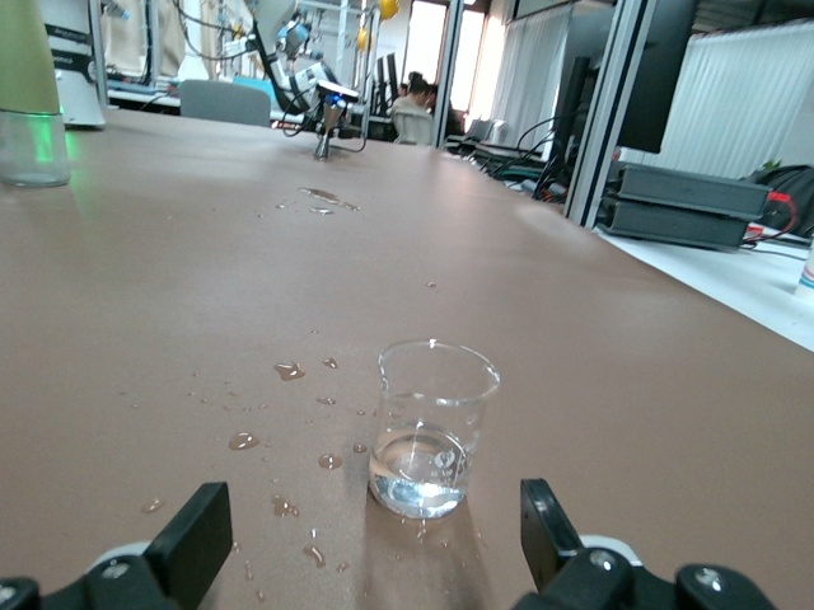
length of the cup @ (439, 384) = 7.4 cm.
